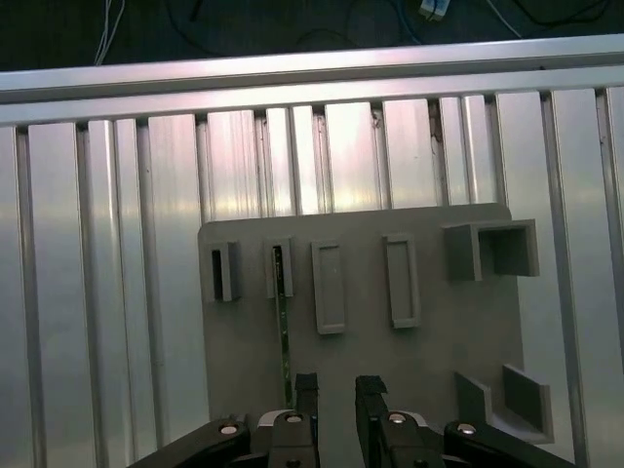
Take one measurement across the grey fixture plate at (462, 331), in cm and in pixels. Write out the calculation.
Real size ≈ 20.6 cm
Opposite edges: (206, 348), (520, 328)
Apparent size = √((520 - 206)² + (348 - 328)²) = 315 px
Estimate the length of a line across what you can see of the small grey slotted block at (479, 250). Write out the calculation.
Real size ≈ 5.1 cm
Opposite edges: (446, 253), (536, 247)
Apparent size = √((536 - 446)² + (253 - 247)²) = 90 px
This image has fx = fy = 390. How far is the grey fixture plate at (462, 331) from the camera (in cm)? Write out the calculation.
Depth = focal length × real size / apparent size = 390 × 20.6 / 315 = 25.5 cm
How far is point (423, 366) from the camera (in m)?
0.25
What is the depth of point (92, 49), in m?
1.09
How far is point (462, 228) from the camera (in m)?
0.23
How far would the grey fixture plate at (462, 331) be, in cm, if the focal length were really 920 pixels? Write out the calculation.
Depth = focal length × real size / apparent size = 920 × 20.6 / 315 = 60.2 cm
